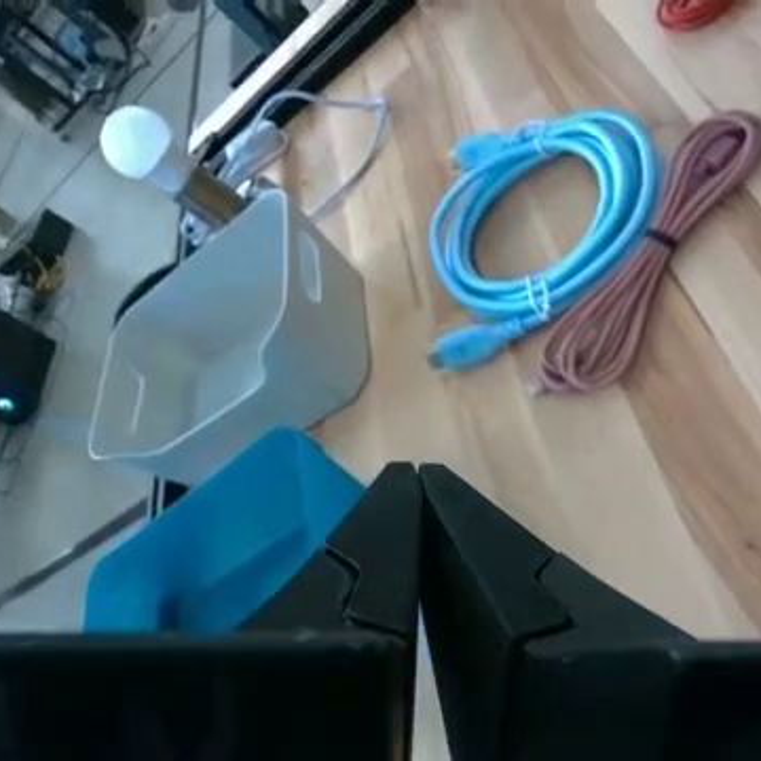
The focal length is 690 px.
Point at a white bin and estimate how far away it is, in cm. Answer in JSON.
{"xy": [239, 345], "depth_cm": 55.0}
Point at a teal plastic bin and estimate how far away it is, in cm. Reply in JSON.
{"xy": [216, 557], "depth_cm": 42.7}
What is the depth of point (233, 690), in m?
0.034
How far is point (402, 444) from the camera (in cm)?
39.2
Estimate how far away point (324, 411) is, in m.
0.439
